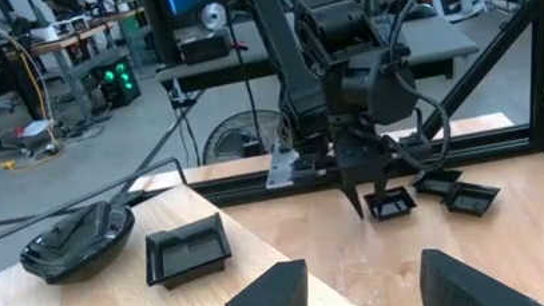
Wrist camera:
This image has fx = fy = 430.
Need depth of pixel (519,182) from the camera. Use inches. Approx. 22 in.
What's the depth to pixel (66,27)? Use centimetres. Approx. 422 cm.
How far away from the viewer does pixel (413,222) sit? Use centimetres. Approx. 55 cm.
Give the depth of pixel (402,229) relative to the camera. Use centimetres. Approx. 55 cm.
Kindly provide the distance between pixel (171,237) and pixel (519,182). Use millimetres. Approx. 476 mm.
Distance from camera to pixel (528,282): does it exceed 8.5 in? Yes.
